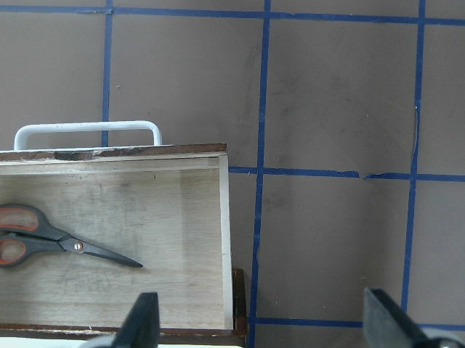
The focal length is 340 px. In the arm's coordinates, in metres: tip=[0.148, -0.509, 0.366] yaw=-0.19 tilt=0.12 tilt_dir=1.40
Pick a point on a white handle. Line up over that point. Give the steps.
White handle: pixel (25, 132)
Where the gripper would land: (245, 216)
Gap right in the picture ≈ -0.246 m
Gap up in the picture ≈ 0.117 m
Picture right, in the arm's axes = (cos(yaw), sin(yaw)) = (cos(-0.19), sin(-0.19)) = (0.982, -0.189)
Picture up, in the arm's axes = (-sin(yaw), cos(yaw)) = (0.189, 0.982)
Move = gap right × picture right + gap up × picture up = -0.246 × (0.982, -0.189) + 0.117 × (0.189, 0.982) = (-0.219, 0.161) m
Goal = tip + move = (0.148, -0.509) + (-0.219, 0.161) = (-0.071, -0.348) m
Length of the move = √((-0.219)² + 0.161²) = 0.272 m
Already lined up (within 0.02 m)? 0.272 ≥ 0.02, so no
